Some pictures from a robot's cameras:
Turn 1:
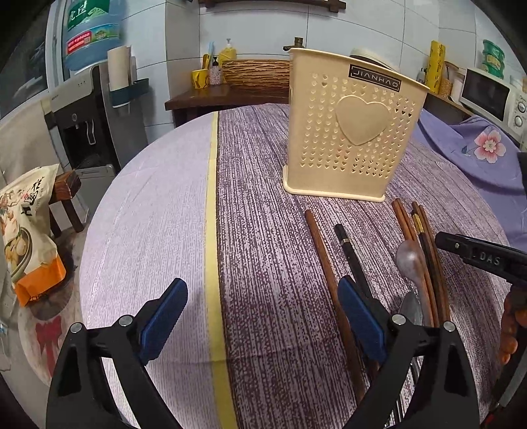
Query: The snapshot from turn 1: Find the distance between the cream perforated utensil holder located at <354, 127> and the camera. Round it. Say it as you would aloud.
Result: six inches
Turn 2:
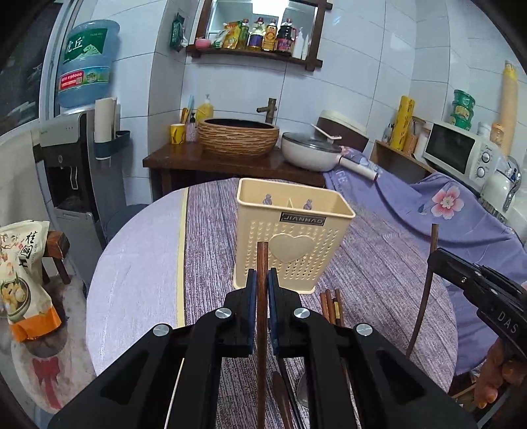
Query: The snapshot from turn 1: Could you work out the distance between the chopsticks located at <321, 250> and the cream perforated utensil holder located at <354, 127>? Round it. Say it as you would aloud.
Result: five inches
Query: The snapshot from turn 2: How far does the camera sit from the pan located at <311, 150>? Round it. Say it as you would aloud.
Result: thirty inches
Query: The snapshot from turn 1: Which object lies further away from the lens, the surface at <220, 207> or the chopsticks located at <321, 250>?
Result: the surface at <220, 207>
